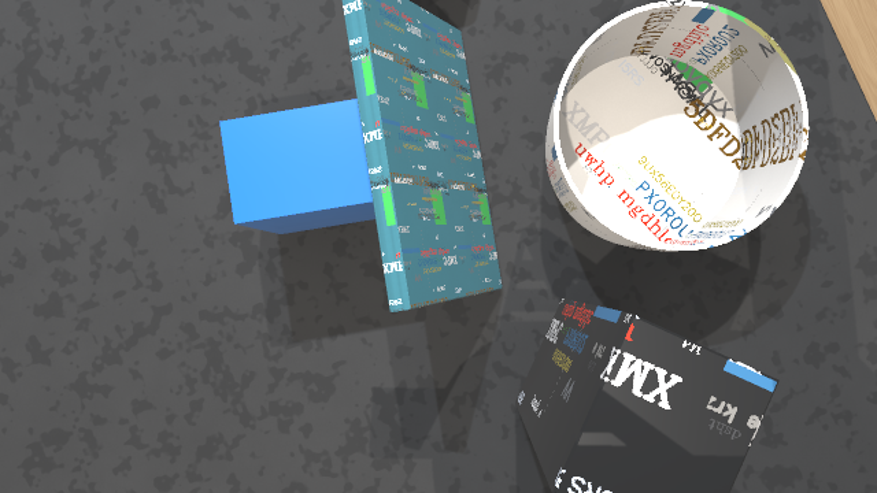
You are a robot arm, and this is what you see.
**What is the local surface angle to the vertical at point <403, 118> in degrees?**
25 degrees

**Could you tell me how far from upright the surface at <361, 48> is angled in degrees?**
66 degrees

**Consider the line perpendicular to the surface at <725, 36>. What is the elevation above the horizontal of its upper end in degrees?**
2 degrees

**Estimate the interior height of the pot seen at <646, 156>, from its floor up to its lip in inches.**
2.3 inches

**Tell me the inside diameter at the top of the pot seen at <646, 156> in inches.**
4.1 inches

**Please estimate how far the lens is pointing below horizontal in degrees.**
87 degrees

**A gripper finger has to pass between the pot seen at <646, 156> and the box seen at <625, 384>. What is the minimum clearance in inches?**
1.3 inches

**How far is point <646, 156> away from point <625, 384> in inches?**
7.1 inches

